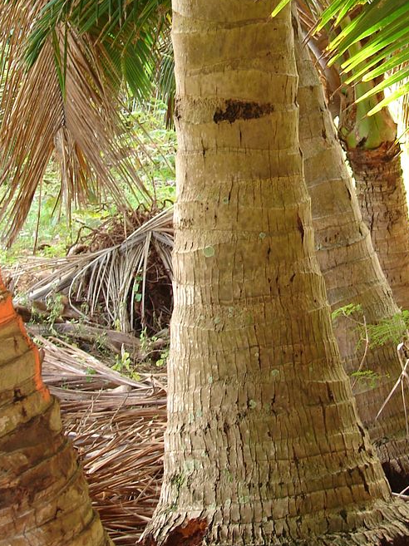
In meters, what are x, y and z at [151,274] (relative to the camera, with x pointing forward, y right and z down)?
(5.53, -0.34, 0.01)

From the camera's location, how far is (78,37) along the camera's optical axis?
3819 millimetres

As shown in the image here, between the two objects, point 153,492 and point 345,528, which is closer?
point 345,528

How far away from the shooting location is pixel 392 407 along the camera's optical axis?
2.70 m

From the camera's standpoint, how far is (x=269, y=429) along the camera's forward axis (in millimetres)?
1942

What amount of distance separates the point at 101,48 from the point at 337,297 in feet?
6.22

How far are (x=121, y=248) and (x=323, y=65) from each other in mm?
2704

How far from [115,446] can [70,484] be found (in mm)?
1678

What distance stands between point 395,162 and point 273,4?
1.82m

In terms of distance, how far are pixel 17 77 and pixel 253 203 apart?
241 centimetres

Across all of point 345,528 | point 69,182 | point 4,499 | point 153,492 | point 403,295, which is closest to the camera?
point 4,499

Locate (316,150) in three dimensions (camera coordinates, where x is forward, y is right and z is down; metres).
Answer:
(2.74, 0.36, -0.40)

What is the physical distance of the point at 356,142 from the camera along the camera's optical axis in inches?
141

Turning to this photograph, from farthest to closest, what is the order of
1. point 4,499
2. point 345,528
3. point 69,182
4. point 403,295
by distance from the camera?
point 69,182 > point 403,295 > point 345,528 > point 4,499

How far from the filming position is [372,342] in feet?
8.83

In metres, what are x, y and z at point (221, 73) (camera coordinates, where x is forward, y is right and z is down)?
(1.92, 0.04, -0.45)

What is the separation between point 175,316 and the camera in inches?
82.8

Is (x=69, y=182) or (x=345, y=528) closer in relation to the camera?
(x=345, y=528)

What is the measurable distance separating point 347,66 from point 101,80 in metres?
2.60

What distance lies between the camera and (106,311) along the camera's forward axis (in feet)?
17.9

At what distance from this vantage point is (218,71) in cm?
192

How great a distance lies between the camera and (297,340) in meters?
1.97
